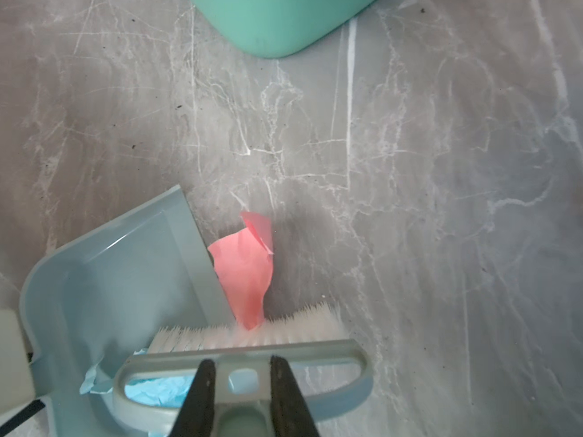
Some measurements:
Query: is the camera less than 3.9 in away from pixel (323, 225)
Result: nope
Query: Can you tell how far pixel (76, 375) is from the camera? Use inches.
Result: 6.7 in
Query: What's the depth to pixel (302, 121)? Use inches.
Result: 8.2 in
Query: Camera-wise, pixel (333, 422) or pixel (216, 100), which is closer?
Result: pixel (333, 422)
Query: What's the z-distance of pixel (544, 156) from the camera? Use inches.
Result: 8.2 in
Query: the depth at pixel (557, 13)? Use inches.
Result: 8.8 in
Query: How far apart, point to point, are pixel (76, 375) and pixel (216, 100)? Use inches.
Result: 7.6 in
